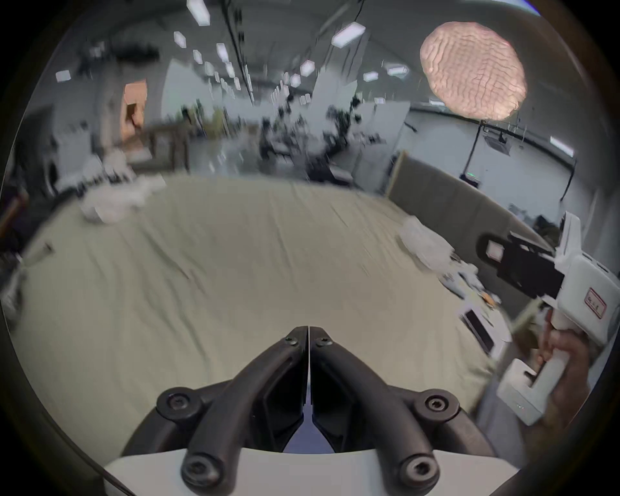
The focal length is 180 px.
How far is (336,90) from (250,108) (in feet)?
10.161

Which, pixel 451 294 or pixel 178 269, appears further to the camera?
pixel 451 294

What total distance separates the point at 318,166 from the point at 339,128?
70.7cm

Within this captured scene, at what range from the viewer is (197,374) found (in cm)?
18.6

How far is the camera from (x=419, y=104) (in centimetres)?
537.0

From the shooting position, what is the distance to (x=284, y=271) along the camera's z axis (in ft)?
1.331

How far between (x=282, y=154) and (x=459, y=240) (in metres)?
3.704

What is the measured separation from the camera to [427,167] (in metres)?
0.899

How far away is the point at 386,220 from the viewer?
2.818ft

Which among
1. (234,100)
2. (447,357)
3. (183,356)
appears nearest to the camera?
(183,356)

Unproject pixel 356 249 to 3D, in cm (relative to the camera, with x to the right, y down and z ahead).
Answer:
(14.6, 0.4, 56.3)

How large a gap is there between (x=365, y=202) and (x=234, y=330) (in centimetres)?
96.6

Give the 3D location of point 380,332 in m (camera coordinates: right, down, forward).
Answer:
(0.141, 0.169, 0.327)

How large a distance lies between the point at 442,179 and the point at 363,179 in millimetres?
2618

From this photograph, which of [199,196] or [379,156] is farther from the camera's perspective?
[379,156]

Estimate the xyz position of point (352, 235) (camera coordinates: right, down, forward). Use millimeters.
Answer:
(146, -44, 629)

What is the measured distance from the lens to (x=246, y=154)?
3986 mm

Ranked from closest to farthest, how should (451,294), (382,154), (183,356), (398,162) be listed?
(183,356) < (451,294) < (398,162) < (382,154)

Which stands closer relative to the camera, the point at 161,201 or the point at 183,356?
the point at 183,356

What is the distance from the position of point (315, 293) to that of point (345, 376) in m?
0.318

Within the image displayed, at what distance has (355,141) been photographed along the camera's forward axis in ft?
7.596

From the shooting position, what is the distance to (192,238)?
0.409 m

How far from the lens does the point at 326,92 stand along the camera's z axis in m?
4.359
